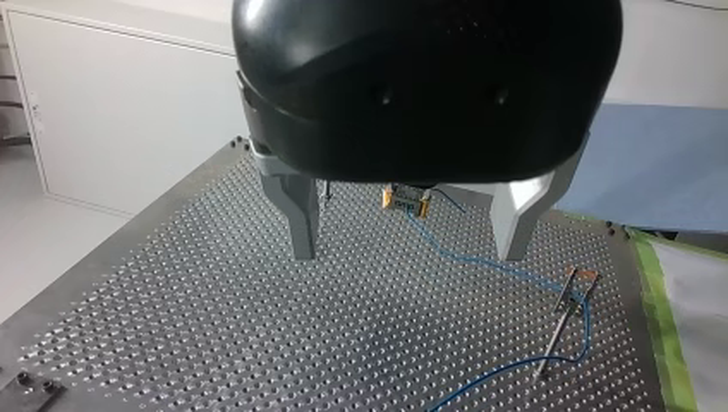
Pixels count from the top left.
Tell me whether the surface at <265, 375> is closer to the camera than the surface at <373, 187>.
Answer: Yes.
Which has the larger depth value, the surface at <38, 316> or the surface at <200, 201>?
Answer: Of the two, the surface at <38, 316> and the surface at <200, 201>, the farther is the surface at <200, 201>.
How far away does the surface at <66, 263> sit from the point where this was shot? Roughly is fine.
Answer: The camera's distance to the surface at <66, 263> comes out to 1.72 m.
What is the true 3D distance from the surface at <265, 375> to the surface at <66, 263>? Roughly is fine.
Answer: The distance separating the surface at <265, 375> and the surface at <66, 263> is roughly 1.42 m.
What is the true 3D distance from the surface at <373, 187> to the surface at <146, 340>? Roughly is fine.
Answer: Taking depth into account, the surface at <373, 187> and the surface at <146, 340> are 0.52 m apart.
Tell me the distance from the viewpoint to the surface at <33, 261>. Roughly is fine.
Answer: The distance between the lens and the surface at <33, 261> is 1.71 m.
